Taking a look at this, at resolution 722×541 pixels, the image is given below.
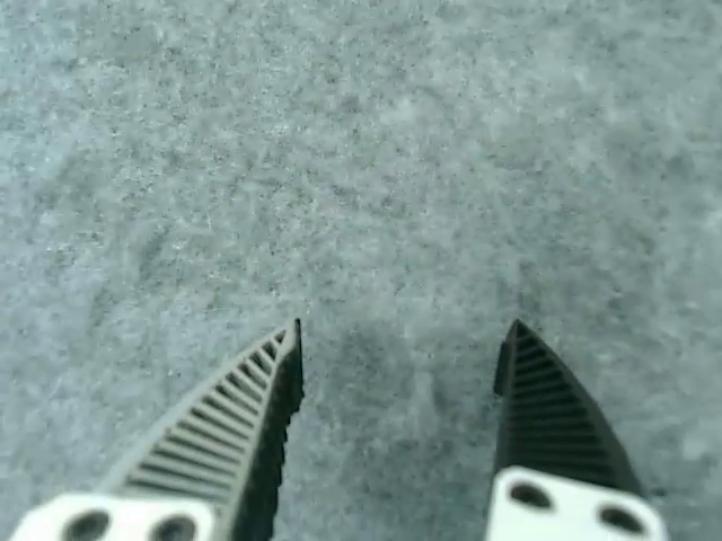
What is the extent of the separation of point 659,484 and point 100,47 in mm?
235

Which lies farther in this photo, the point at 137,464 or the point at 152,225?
the point at 152,225

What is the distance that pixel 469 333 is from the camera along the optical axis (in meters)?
0.164

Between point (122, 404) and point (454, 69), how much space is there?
159 mm

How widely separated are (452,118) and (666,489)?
0.135m

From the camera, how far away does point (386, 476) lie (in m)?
0.162

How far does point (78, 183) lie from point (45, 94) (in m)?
0.035

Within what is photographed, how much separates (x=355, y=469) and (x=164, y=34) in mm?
162

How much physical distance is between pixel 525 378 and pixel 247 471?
0.061 meters

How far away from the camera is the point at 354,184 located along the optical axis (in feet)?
0.562

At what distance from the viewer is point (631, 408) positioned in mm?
160

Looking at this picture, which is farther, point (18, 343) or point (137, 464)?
point (18, 343)

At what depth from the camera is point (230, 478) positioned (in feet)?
0.272

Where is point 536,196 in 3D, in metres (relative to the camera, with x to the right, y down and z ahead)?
(0.060, -0.024, 0.168)

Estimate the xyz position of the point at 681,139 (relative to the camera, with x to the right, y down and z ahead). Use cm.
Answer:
(11.0, -4.4, 17.1)

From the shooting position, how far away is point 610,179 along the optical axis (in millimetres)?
169

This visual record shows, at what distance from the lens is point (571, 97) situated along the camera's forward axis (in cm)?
17.2

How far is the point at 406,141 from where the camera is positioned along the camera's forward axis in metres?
0.172

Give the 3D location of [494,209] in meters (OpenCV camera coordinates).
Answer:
(0.047, -0.020, 0.168)

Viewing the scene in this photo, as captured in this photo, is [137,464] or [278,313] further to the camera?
[278,313]

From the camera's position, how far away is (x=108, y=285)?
0.579 ft
